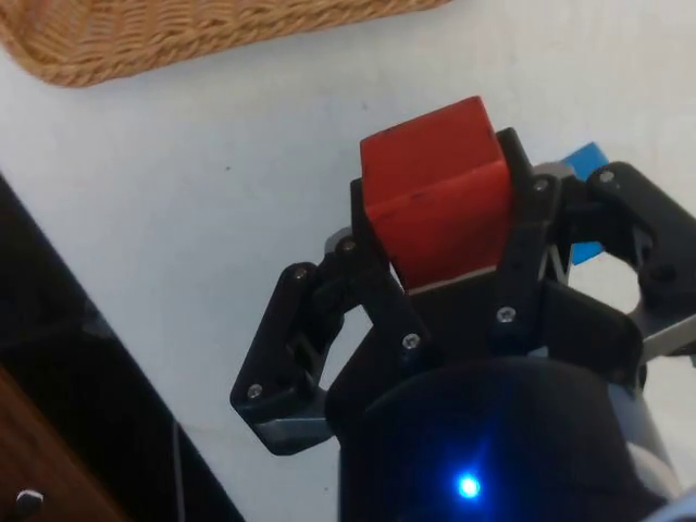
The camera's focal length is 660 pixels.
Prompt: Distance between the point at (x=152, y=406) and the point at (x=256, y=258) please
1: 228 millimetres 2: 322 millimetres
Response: 2

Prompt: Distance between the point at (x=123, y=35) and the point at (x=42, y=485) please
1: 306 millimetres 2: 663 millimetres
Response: 2

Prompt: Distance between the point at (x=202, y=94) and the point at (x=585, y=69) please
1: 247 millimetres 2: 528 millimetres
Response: 1

